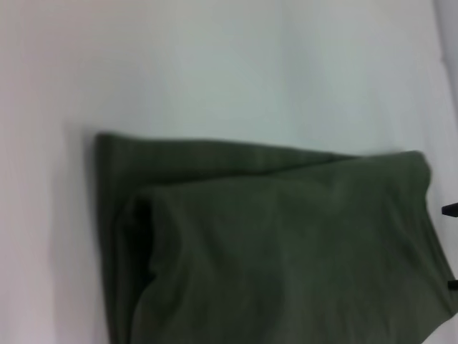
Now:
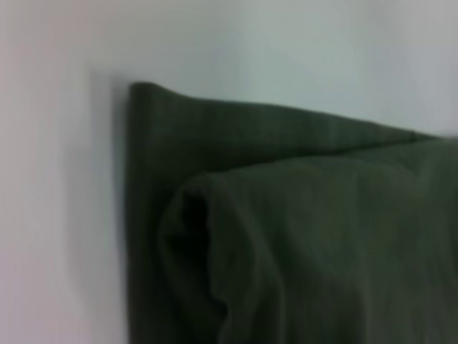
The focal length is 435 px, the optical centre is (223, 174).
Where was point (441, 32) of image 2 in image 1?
[355, 73]
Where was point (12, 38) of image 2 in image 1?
[17, 104]
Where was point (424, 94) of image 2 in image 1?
[341, 125]
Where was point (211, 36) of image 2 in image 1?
[159, 92]
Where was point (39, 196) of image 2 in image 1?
[37, 213]
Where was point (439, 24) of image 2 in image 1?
[353, 66]
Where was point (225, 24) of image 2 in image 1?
[170, 82]
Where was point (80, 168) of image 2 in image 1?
[65, 193]
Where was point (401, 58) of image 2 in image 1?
[318, 97]
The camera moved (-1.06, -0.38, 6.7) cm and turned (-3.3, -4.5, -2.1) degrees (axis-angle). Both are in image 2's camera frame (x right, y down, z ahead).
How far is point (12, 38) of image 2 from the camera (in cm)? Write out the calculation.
Same point in image 1: (17, 104)
Lens distortion: small
Corrected for the turn = (17, 104) rotated by (3.3, 4.5, 2.1) degrees = (58, 74)
Shift in x = 58 - 12 = 46 px
Pixels from centre = 58 - 223 = -165 px
Depth = (focal length × move right - pixels from centre × move ahead) / shift = (435 × (-1.06) - (-165) × 6.7) / 46 = (-461.1 - (-1105.5)) / 46 = 644.4 / 46 = 14.0 cm
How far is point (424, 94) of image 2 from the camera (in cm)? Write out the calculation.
Same point in image 1: (341, 125)
Lens distortion: small
Corrected for the turn = (341, 125) rotated by (3.3, 4.5, 2.1) degrees = (382, 103)
Shift in x = 382 - 424 = -42 px
Pixels from centre = 382 - 223 = 159 px
Depth = (focal length × move right - pixels from centre × move ahead) / shift = (435 × (-1.06) - 159 × 6.7) / (-42) = (-461.1 - 1065.3) / (-42) = -1526.4 / (-42) = 36.3 cm
